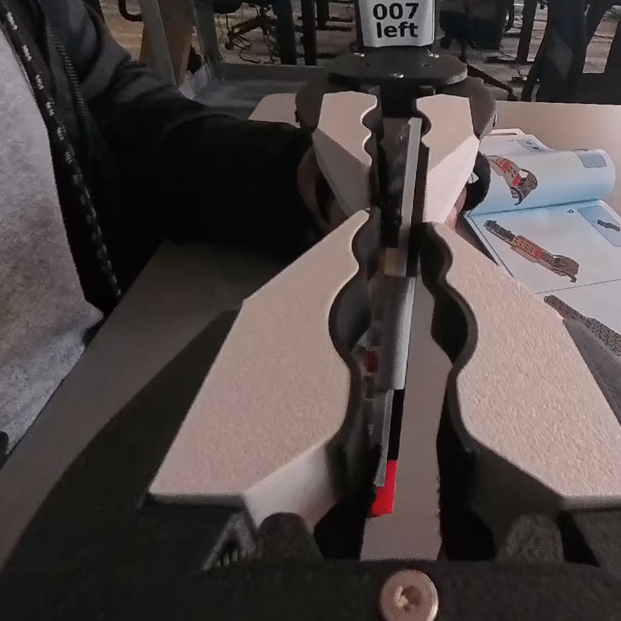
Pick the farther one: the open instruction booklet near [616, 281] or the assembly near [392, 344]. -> the open instruction booklet
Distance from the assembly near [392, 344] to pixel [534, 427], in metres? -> about 0.069 metres
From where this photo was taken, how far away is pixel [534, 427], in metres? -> about 0.070 metres
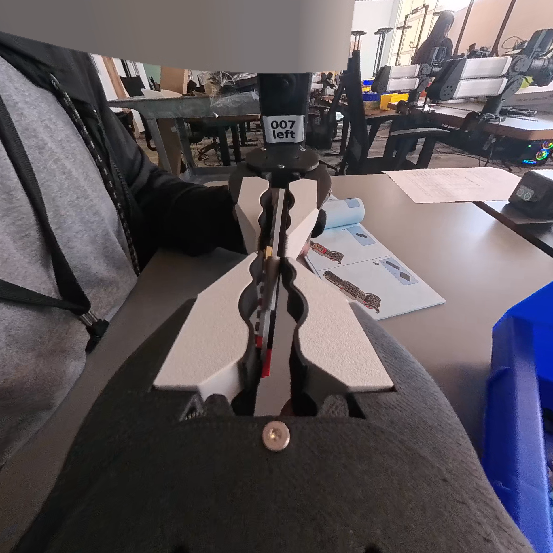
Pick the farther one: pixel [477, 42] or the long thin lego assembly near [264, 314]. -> pixel [477, 42]
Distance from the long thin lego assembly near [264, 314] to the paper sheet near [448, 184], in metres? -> about 0.604 metres
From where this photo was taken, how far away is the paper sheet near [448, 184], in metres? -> about 0.529 metres
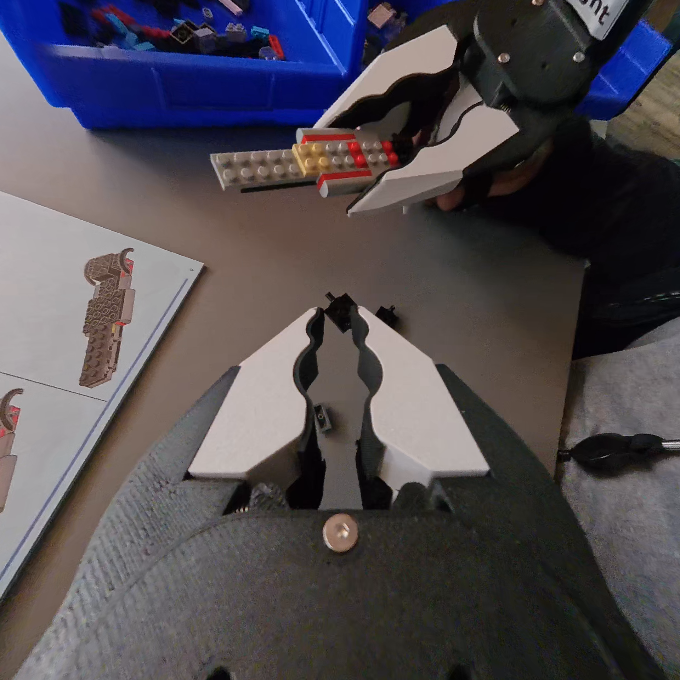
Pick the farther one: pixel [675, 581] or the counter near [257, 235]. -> the counter near [257, 235]
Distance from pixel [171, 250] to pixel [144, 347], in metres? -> about 0.069 metres
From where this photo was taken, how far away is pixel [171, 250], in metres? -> about 0.187 metres
